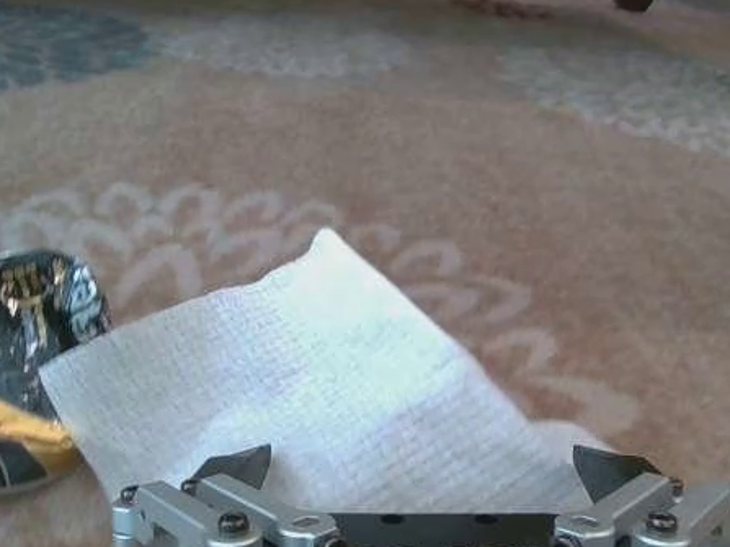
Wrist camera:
Which one's nearer, the spot at <327, 479> or the spot at <188, 309>?
spot at <327, 479>
Give me the depth of the paper near <320, 373>. Give it in mm. Number only.
227
Compute the depth of the spot at <329, 247> in camera coordinates. Give it in mm. Number only.
266
Compute the depth of the spot at <69, 232> in camera coordinates. Give it in mm. Number only.
387
What's the distance from my viewpoint to the spot at <196, 146>, in mm? Number only.
516
